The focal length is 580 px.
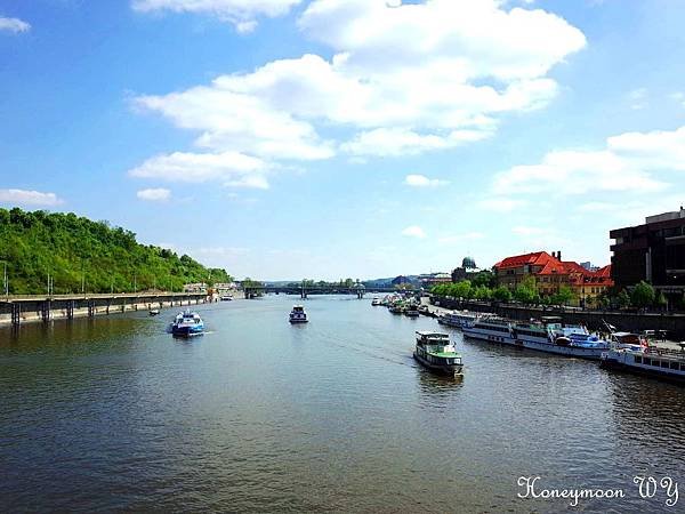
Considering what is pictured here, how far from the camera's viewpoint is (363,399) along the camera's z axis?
46.6 metres

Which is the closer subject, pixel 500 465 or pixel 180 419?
pixel 500 465

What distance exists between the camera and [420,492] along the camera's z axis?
89.5 ft

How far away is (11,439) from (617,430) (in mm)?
38198

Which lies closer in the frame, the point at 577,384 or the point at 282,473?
the point at 282,473

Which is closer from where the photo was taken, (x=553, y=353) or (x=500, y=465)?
(x=500, y=465)

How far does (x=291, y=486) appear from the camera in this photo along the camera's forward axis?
28.1 meters

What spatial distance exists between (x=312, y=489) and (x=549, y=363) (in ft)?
151

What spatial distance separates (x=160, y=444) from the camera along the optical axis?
34156mm

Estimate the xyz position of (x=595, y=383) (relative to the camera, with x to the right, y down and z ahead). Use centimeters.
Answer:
(2369, 1182, 5406)

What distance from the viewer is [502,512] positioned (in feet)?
83.0

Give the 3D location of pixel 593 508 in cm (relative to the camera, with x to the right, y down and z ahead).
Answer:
(1129, 1134, 2600)

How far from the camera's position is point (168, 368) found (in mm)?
62750

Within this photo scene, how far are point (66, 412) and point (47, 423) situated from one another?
278 centimetres

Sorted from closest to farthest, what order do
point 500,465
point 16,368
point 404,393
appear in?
point 500,465
point 404,393
point 16,368

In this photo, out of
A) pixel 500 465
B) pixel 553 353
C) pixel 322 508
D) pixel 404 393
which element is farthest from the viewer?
pixel 553 353

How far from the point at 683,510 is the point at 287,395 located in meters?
29.6

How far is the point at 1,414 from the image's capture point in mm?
40875

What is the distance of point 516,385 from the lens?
2088 inches

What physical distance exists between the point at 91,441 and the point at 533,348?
60295 mm

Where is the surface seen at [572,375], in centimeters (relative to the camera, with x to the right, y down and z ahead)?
(2327, 1195, 5838)

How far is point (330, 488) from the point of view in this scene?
27875 mm

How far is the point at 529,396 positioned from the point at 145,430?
30.1m
